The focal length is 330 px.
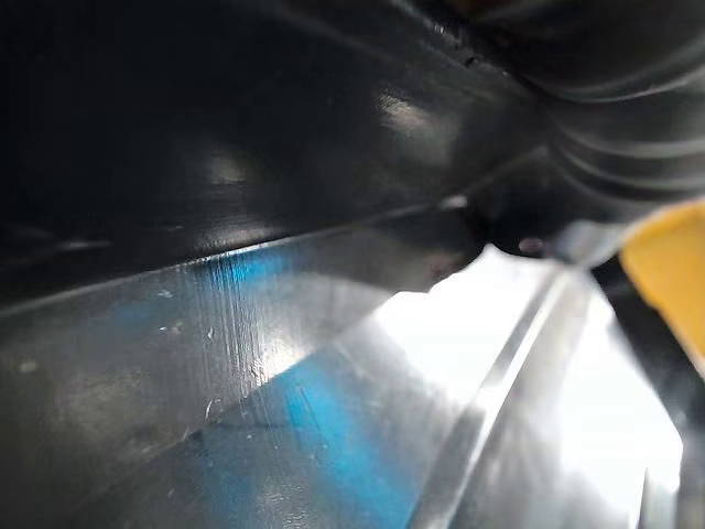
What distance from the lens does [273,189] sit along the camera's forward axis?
2.59 inches

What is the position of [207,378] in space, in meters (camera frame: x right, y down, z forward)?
(-0.030, 0.020, 0.066)

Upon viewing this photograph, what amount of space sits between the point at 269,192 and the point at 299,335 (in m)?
0.035

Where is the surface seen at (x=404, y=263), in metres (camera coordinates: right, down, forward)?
(0.014, -0.004, 0.112)

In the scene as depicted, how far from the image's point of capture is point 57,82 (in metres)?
0.035

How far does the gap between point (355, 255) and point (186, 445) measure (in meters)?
0.061

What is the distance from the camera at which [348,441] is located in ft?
0.253

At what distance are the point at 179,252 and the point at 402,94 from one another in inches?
2.20

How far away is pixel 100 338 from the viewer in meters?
0.058

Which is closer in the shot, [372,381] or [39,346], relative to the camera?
[39,346]

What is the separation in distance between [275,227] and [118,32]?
1.87 inches

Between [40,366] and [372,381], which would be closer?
[40,366]

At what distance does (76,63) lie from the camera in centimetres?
3.4

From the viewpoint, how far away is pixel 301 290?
86 millimetres

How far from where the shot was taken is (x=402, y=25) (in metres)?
0.048

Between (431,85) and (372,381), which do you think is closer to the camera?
(431,85)

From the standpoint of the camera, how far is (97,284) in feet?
0.200

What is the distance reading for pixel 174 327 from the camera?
0.065 m

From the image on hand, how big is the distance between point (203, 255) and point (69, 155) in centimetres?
3.3

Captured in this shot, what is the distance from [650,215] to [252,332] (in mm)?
104

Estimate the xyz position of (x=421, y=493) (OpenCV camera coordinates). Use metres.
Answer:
(0.015, 0.054, 0.083)
